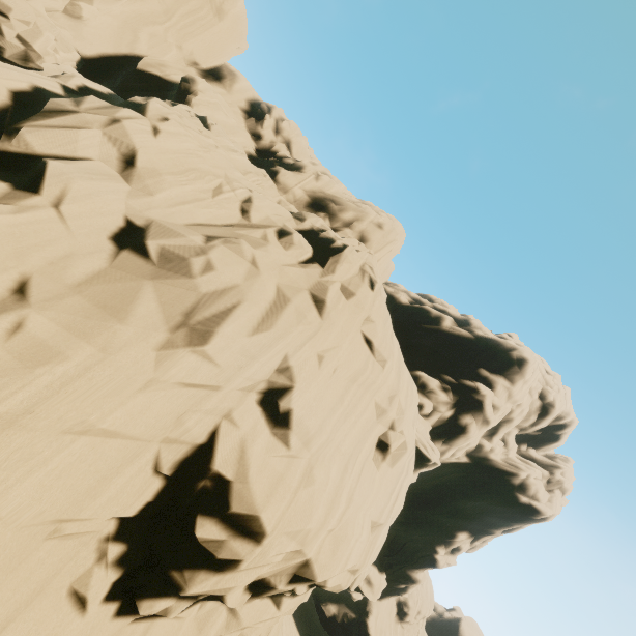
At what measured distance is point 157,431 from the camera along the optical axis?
7963mm

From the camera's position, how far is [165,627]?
9.17 metres

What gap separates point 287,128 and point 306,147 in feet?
8.79

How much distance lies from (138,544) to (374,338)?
9.37 m

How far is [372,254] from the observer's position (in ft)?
62.4

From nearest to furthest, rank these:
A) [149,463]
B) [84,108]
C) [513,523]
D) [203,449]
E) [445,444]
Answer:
1. [149,463]
2. [203,449]
3. [84,108]
4. [445,444]
5. [513,523]

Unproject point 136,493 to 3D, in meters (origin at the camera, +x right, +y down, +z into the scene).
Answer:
(-4.41, 4.25, 8.14)

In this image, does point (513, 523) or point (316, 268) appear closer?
point (316, 268)

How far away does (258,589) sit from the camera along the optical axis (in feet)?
33.4

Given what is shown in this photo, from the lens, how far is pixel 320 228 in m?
17.3

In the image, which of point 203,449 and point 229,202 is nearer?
point 203,449

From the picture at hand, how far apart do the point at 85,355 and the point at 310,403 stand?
614cm

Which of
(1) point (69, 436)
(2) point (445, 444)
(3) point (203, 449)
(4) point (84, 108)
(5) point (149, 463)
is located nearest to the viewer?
(1) point (69, 436)

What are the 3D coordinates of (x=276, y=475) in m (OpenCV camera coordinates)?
(-1.20, 4.53, 9.62)

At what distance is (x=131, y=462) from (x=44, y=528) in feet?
5.98

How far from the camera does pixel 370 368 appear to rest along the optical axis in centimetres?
1251

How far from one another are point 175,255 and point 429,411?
2264 centimetres

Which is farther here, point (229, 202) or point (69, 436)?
point (229, 202)

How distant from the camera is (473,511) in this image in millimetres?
34334

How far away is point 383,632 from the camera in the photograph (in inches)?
1529

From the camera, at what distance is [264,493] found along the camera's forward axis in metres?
9.21

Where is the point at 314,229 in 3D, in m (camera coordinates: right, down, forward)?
(-0.18, -4.53, 16.80)

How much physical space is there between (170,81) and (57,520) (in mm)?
29220
